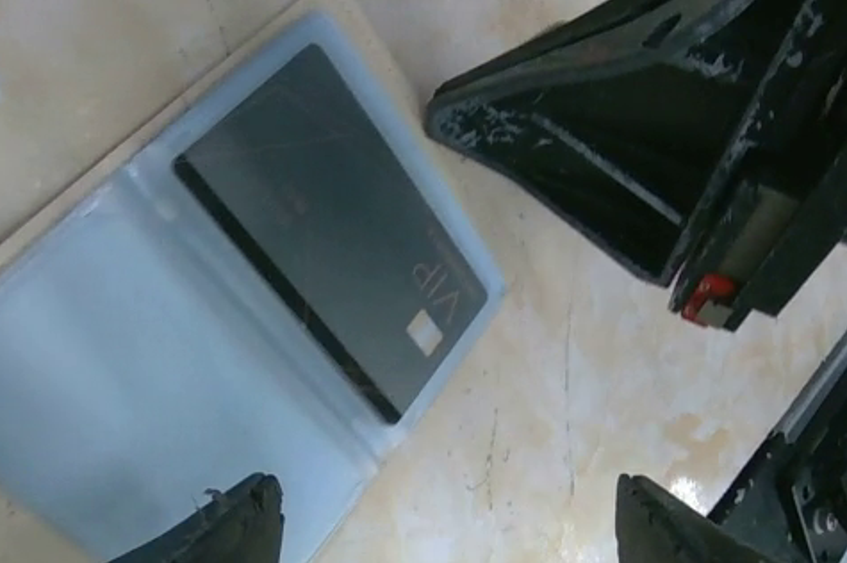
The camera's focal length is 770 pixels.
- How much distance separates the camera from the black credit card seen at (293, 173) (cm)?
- ~18.6 centimetres.
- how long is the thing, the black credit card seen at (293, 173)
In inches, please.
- ~3.2 inches.
